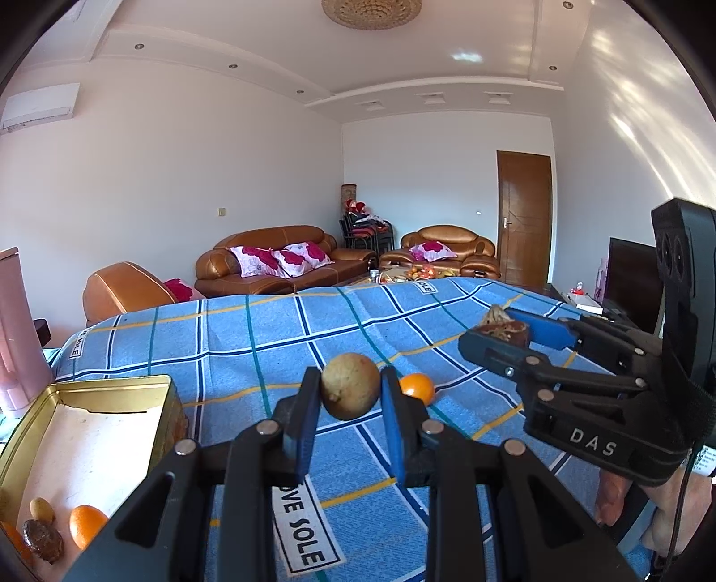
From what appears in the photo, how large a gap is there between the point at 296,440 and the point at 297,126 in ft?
13.72

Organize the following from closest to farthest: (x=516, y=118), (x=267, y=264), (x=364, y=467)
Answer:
1. (x=364, y=467)
2. (x=267, y=264)
3. (x=516, y=118)

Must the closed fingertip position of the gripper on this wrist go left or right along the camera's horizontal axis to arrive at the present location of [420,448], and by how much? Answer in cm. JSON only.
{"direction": "right", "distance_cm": 2.1}

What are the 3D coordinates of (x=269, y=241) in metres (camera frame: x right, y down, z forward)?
(-0.898, -0.714, 2.890)

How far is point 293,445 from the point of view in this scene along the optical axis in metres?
0.07

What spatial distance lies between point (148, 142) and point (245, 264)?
1583mm

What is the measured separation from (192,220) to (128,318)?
2.46 meters

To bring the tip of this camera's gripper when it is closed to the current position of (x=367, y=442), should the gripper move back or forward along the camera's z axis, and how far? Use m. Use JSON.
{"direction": "forward", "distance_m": 0.085}

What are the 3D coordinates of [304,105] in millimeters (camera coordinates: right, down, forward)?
(-688, -2998, 3253)

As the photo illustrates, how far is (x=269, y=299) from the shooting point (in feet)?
1.32

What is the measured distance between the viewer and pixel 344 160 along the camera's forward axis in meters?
4.36

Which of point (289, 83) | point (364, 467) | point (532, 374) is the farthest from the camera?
point (289, 83)

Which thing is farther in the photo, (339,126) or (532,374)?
(339,126)

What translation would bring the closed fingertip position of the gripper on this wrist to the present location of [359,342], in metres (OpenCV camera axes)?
(0.013, 0.015, 0.248)

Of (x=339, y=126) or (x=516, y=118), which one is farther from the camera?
(x=339, y=126)

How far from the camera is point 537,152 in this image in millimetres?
2919

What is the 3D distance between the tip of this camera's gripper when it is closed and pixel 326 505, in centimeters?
10.7

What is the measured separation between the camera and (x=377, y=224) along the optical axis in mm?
3986

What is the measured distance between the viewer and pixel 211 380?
11.38 inches

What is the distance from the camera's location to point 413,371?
31.4cm

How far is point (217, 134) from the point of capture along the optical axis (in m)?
2.26

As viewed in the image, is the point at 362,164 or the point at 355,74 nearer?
the point at 355,74

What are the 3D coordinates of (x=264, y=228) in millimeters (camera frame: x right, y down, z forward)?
(-1041, -947, 3132)

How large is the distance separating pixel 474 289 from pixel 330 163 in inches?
167.80

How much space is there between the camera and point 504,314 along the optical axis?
15.1cm

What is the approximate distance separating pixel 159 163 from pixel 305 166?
219.7 centimetres

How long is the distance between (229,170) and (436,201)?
297.2 centimetres
